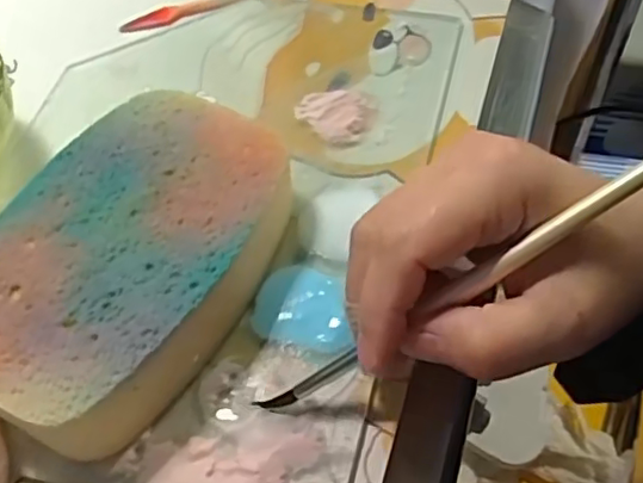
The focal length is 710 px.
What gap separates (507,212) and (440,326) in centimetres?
3.8

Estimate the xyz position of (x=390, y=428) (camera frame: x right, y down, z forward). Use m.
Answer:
(0.023, 0.062, 0.237)

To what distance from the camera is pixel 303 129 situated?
31.4 cm

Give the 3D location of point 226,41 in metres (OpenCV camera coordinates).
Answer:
(-0.048, -0.100, 0.353)

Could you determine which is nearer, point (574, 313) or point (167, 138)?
point (574, 313)

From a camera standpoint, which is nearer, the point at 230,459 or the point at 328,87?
the point at 230,459

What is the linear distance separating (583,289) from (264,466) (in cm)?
11.2

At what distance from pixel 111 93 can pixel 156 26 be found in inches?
2.11

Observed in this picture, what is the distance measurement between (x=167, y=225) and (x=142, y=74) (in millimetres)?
126

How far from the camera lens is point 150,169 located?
0.262 m

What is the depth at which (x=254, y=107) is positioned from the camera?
0.324 meters

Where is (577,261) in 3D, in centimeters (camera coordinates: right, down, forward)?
(7.4, 0.6, 20.9)

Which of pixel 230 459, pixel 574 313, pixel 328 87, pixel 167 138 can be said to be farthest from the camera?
pixel 328 87

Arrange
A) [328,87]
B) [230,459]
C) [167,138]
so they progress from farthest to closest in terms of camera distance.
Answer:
[328,87]
[167,138]
[230,459]

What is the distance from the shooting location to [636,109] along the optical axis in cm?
72.9

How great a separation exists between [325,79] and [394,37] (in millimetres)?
44

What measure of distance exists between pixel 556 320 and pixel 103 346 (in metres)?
0.135

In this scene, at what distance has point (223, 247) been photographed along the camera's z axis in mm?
238

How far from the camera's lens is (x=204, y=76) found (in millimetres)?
338

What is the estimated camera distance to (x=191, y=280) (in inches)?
9.08

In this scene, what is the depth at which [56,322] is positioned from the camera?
22.4 cm

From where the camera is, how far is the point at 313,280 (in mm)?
269
